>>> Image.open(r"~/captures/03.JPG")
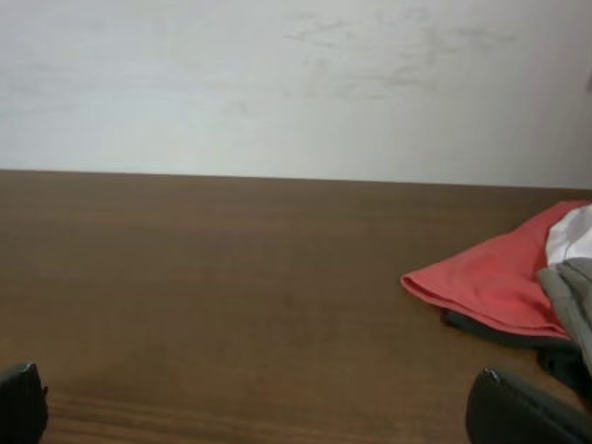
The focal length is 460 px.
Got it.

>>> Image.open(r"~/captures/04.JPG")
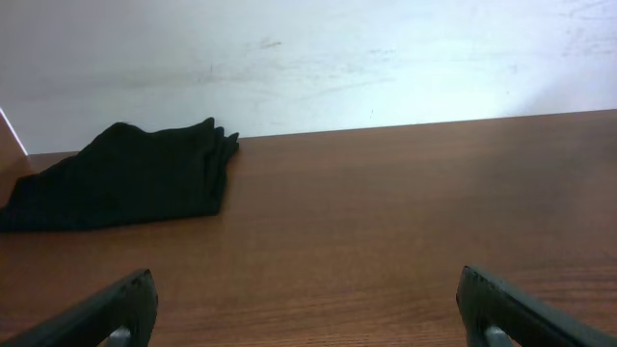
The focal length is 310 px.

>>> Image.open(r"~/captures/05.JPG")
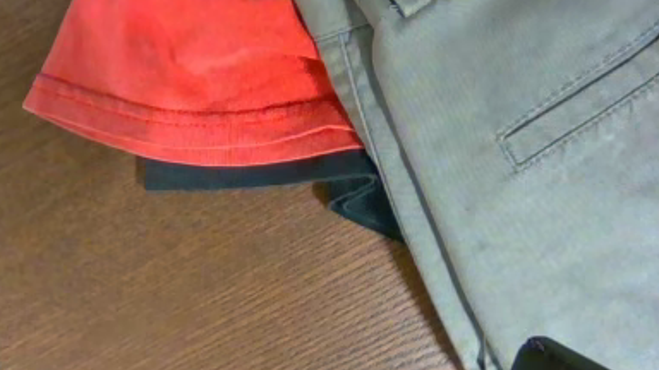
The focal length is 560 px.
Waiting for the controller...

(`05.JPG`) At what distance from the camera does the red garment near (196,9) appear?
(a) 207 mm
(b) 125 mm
a
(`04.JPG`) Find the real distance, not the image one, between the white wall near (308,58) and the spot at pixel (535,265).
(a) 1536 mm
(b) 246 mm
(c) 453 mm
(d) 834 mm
c
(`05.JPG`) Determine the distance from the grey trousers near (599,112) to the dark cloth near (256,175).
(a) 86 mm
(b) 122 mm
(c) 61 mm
b
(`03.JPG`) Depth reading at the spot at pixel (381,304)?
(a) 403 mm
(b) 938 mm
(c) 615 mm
a
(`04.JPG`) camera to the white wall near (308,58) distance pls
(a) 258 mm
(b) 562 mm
b
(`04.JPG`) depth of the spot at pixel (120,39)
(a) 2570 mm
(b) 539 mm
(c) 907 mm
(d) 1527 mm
b
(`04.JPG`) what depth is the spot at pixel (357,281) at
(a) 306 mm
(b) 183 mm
a
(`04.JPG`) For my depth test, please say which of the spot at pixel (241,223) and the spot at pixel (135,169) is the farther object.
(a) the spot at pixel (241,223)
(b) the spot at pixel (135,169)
b
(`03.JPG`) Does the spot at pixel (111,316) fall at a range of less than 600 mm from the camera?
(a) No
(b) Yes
b
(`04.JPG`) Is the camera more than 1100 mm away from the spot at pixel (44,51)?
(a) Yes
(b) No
b
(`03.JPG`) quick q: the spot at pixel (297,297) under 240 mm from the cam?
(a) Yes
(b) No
b
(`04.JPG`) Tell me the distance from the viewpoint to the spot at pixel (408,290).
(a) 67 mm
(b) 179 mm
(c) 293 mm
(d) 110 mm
c
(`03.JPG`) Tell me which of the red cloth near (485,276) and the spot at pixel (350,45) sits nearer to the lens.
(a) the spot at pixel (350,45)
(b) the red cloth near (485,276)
b
